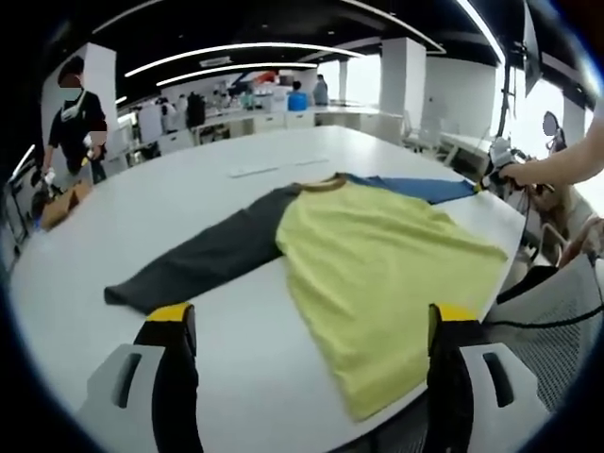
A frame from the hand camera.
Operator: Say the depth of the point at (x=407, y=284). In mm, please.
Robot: 222
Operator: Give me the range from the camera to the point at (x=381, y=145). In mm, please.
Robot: 800
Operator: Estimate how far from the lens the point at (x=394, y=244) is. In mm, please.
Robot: 284
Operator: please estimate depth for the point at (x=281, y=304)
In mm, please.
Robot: 208
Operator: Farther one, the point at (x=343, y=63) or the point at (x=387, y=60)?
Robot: point at (x=343, y=63)
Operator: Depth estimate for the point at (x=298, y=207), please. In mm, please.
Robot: 357
